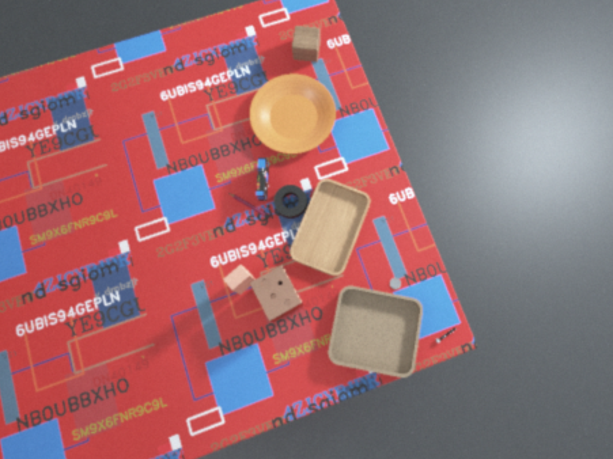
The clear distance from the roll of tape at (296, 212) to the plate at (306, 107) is 62 mm.
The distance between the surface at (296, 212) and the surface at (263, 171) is 99 mm.
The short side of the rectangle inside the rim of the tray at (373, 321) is 127 mm.
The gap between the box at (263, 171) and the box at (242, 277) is 135 mm.
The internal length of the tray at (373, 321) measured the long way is 142 mm.
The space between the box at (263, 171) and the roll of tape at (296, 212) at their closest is 15 mm.
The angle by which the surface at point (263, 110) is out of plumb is 63 deg.
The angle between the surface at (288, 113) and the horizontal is 0 deg.
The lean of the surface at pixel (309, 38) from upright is 90 deg.
